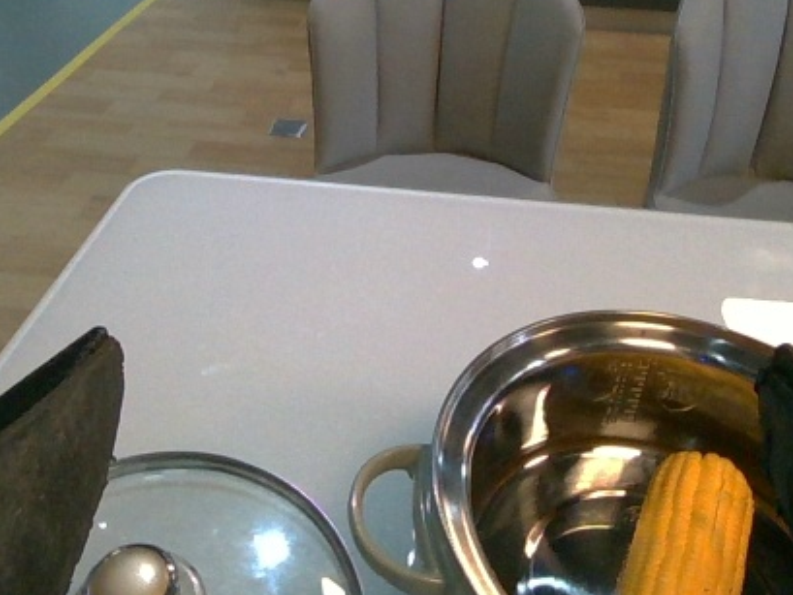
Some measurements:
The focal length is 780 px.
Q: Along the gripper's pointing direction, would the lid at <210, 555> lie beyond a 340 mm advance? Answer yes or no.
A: no
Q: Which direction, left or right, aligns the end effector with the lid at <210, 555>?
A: left
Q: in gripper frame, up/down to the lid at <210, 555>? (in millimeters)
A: 344 mm down
